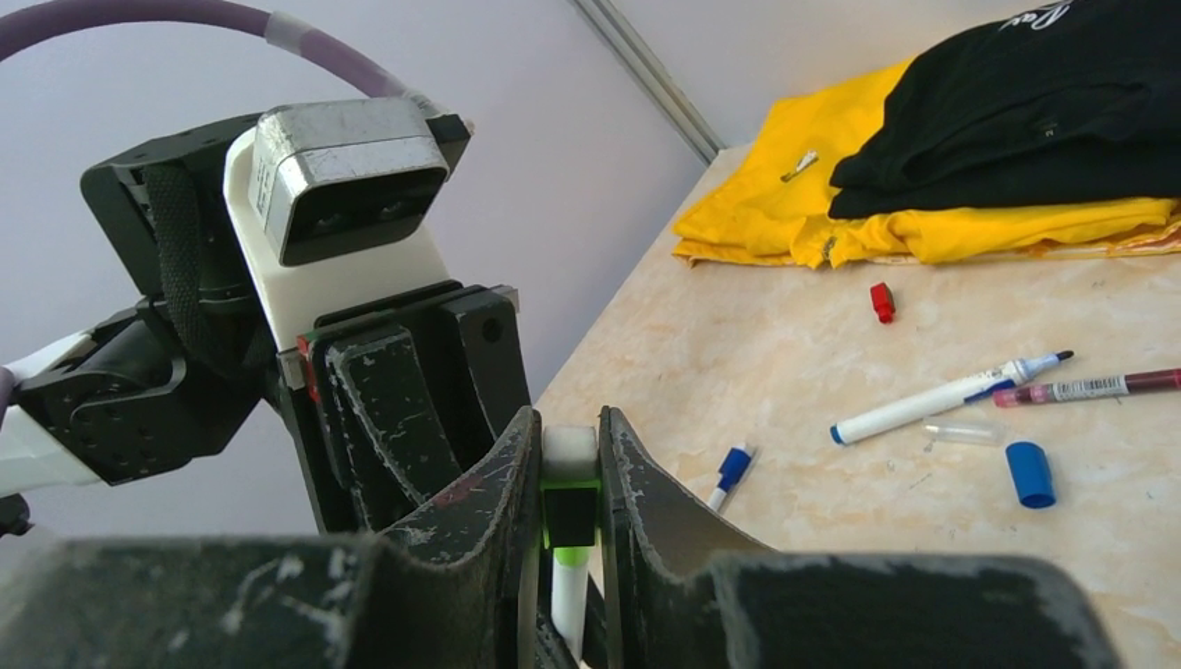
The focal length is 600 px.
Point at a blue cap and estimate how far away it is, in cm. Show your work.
Position in the image: (1032, 474)
Endpoints: (1023, 443), (1039, 508)
Apparent size = sqrt((1039 - 1023)**2 + (508 - 443)**2) = 67 px
Physical size ~ 3.2 cm
Distance from the camera = focal length * physical size / apparent size = 600 * 3.2 / 67 = 28.7 cm
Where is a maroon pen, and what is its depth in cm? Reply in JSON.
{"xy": [1099, 386], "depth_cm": 30.4}
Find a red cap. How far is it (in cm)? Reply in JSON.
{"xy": [882, 301], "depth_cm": 44.4}
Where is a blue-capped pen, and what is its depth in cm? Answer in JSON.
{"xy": [731, 471], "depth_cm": 44.4}
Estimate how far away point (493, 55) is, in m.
0.779
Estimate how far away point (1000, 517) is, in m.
0.305
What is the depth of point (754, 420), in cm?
47.8
